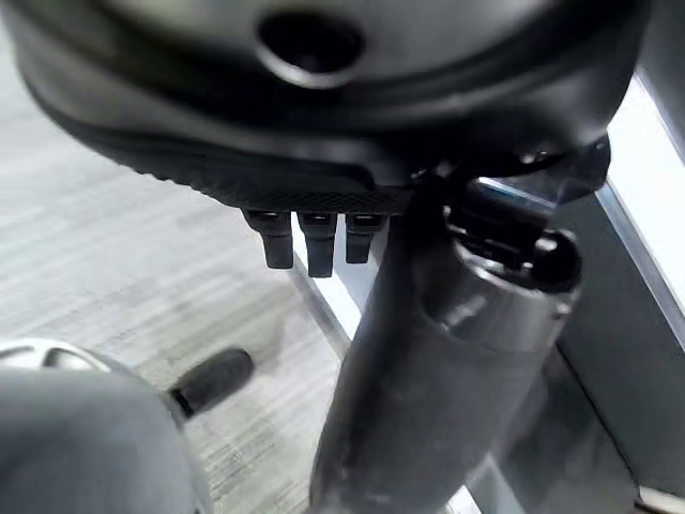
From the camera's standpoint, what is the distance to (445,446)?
7.0 cm

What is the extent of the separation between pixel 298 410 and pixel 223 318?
21.0 cm

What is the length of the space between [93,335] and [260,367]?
0.850ft

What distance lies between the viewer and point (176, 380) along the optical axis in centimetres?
52.6

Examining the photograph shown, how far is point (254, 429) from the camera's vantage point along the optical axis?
1.804ft

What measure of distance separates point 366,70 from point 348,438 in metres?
0.078

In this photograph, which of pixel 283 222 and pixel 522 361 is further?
pixel 283 222

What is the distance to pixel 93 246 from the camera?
0.523m

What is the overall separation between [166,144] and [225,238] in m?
0.559

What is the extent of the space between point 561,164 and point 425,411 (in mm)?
54

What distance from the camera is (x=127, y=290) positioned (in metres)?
0.526

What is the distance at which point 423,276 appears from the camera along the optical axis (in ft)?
0.199

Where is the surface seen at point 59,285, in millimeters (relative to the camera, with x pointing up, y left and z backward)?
(-25, 464, -502)

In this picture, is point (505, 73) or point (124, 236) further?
point (124, 236)

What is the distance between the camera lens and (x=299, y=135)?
2.21 inches

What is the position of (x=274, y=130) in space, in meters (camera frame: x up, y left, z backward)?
(0.024, 0.014, -0.056)

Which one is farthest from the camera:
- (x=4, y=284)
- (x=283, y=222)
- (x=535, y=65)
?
(x=4, y=284)

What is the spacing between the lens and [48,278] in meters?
0.500

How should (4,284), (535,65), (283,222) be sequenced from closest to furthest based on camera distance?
(535,65)
(283,222)
(4,284)

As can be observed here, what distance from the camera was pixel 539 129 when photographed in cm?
5.4

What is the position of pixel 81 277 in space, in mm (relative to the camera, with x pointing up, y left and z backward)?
(-13, 437, -512)

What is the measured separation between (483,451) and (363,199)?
0.202ft

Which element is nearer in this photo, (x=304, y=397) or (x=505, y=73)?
(x=505, y=73)
